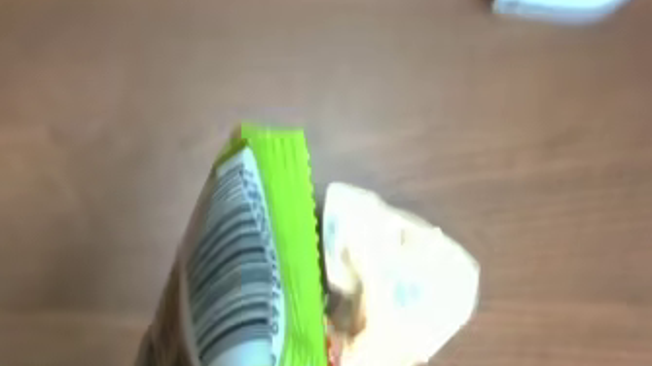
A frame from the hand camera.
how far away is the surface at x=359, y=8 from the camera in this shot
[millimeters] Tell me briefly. The depth is 468 mm.
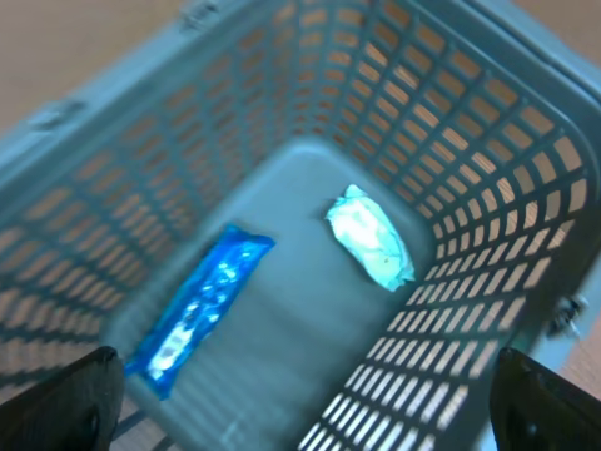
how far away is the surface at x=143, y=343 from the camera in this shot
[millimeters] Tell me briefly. The depth is 409 mm.
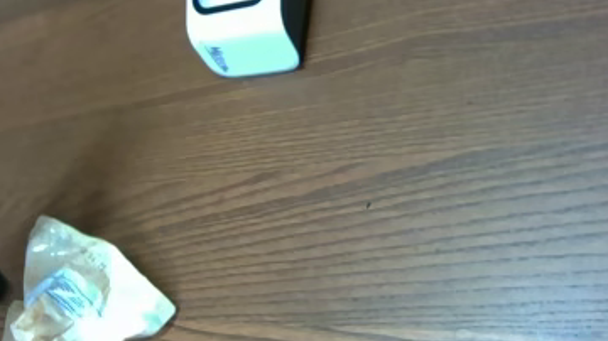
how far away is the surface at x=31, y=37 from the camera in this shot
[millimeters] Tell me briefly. The depth is 672 mm.
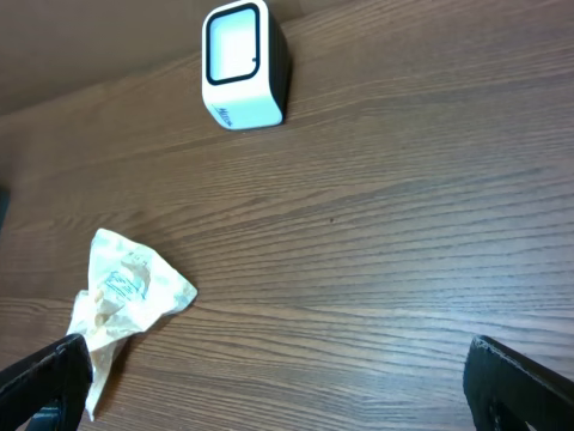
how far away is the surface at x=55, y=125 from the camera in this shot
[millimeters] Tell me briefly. The depth is 692 mm.
